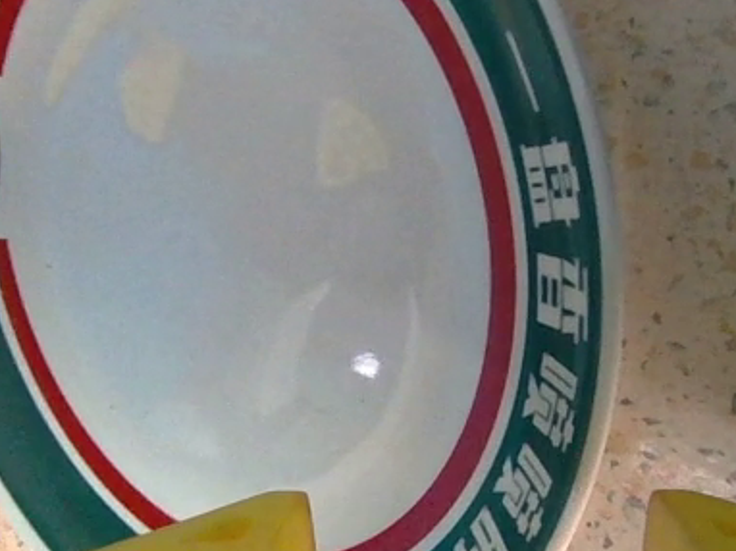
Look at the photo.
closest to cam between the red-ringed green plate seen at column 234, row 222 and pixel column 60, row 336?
It's the red-ringed green plate seen at column 234, row 222.
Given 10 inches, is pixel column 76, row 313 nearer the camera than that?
yes
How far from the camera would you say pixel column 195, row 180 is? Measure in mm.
That's 160 millimetres.
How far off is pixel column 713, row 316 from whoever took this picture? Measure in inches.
I'd say 4.0 inches.
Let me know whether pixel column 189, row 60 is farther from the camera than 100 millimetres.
yes
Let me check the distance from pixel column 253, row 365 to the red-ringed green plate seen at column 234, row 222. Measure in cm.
Roughly 3.0 centimetres in a straight line.
